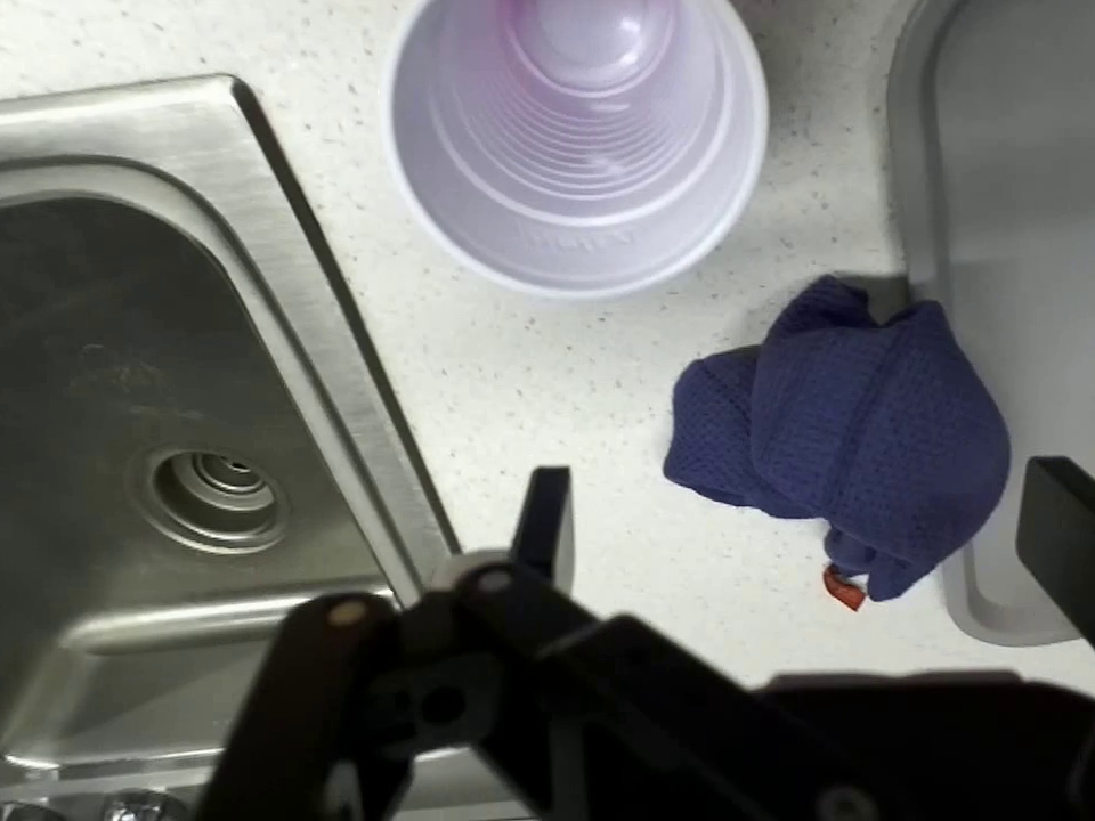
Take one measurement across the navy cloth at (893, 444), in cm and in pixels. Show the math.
True size ≈ 13.6 cm
Opposite edges: (735, 351), (995, 504)
Size in pixels = √((995 - 735)² + (504 - 351)²) = 302 px
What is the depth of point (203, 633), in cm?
67.1
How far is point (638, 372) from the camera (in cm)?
39.3
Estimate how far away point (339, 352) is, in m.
0.38
